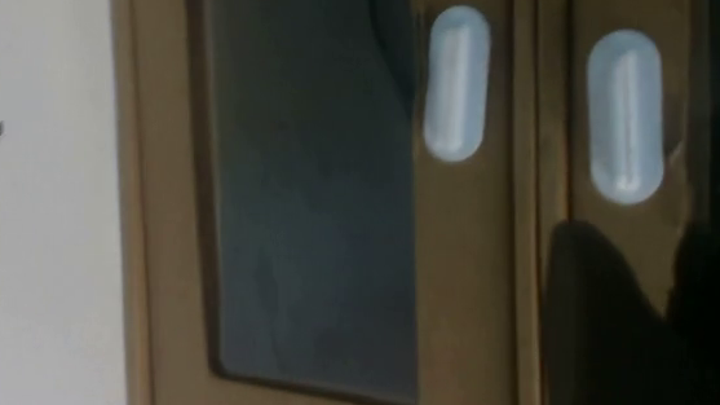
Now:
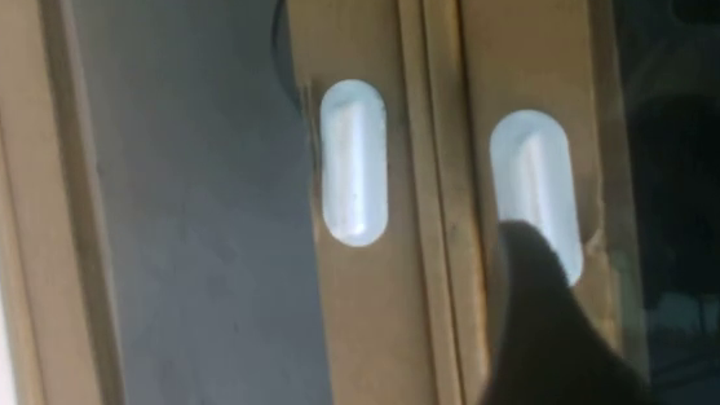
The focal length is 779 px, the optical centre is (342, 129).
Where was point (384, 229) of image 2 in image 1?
[479, 145]
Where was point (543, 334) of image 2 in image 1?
on the gripper
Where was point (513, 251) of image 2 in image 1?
on the gripper
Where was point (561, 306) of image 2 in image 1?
on the gripper
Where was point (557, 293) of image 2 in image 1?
on the gripper
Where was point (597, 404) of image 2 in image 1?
on the gripper
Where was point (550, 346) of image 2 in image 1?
on the gripper
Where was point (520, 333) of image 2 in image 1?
on the gripper
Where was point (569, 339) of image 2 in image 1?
on the gripper
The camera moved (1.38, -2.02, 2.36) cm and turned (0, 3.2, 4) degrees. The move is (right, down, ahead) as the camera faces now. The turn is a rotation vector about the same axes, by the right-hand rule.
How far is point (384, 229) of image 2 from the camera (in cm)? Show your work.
Same point in image 1: (479, 145)
Lens distortion: small
Without the rotation = (479, 145) rotated by (0, -3.2, -4) degrees = (435, 137)
Disparity in y = 137 - 229 = -92 px
Pixels from centre = 137 - 129 = 8 px
Depth = (focal length · move down - pixels from centre · move ahead) / disparity = (779 · (-2.02) - 8 · 2.36) / (-92) = (-1573.58 - 18.88) / (-92) = -1592.46 / (-92) = 17.3 cm
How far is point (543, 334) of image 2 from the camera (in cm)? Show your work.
Same point in image 1: it moves with the camera, so can't triangulate
Depth ≈ 8.2 cm
